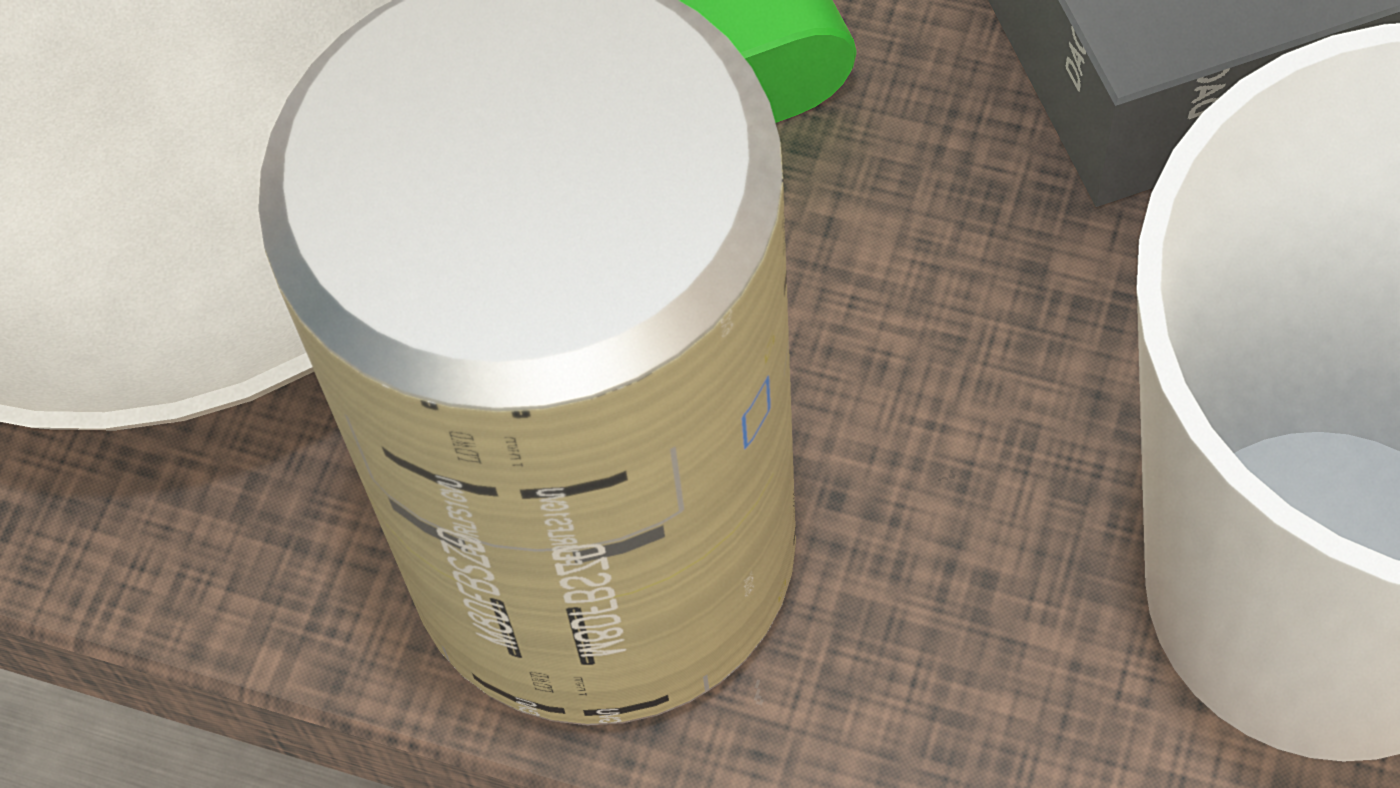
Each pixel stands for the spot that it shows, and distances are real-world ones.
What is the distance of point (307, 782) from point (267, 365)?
0.875m

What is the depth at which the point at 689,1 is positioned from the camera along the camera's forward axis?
414 millimetres

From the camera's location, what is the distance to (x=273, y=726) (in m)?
0.392

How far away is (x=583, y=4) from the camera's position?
293 millimetres

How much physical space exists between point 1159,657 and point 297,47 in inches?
7.82

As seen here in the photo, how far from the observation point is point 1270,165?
32.6 centimetres

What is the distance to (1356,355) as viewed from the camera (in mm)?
372

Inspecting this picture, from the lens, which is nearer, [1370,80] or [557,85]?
[557,85]

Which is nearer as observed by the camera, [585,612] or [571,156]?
[571,156]

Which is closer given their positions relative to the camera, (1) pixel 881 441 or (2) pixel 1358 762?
(2) pixel 1358 762

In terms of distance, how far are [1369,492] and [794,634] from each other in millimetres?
100

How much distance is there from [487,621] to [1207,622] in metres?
0.106

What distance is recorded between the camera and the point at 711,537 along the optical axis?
1.066ft

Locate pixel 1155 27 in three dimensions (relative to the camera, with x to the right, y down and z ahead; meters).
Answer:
(0.079, -0.063, 0.394)

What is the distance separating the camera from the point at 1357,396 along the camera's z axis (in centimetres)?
38.1

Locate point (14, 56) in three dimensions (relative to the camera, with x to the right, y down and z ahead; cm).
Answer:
(-13.2, -6.5, 43.9)

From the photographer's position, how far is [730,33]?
40.9 cm

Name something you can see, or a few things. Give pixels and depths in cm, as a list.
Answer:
- can (552, 334): 27.1 cm
